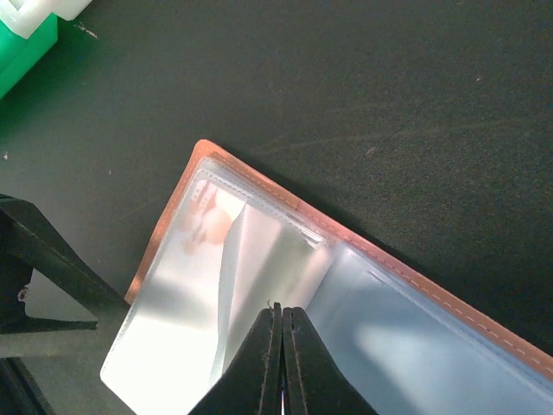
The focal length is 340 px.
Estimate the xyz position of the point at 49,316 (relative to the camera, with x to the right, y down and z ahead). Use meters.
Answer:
(-0.136, 0.065, 0.204)

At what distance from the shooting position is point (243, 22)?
14.7 cm

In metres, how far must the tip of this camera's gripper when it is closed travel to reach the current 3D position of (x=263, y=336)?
0.022

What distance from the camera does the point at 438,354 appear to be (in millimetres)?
87

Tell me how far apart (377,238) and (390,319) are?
24 millimetres

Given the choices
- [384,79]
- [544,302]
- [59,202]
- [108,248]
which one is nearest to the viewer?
[544,302]

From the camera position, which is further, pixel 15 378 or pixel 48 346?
pixel 15 378

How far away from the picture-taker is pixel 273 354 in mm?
69

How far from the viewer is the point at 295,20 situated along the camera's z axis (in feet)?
0.432

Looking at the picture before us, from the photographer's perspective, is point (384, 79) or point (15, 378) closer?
point (384, 79)

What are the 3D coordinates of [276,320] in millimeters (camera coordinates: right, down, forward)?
(1, 28, 84)

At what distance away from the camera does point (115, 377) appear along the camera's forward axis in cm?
12.8

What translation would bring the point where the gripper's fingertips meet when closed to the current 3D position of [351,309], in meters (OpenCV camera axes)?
(0.020, -0.004, 0.003)

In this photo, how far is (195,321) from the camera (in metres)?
0.115

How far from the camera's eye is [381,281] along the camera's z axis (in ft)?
0.313

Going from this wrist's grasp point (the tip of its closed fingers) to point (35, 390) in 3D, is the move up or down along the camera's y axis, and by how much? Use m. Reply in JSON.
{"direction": "down", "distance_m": 0.076}

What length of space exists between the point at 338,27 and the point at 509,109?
0.209 ft

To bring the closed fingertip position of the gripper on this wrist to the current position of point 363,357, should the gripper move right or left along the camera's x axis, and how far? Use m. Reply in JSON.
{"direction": "right", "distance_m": 0.023}

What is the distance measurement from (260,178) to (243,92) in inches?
1.60

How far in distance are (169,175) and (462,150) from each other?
0.397 feet

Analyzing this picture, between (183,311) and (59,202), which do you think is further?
(59,202)

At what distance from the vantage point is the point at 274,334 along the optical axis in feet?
0.252

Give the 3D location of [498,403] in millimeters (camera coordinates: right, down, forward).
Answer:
(53, 45, 78)

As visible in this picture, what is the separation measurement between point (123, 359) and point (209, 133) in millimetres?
97

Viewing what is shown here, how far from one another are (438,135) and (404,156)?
0.011 m

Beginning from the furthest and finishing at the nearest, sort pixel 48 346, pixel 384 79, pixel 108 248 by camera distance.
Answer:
pixel 108 248 > pixel 48 346 > pixel 384 79

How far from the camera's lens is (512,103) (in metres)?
0.088
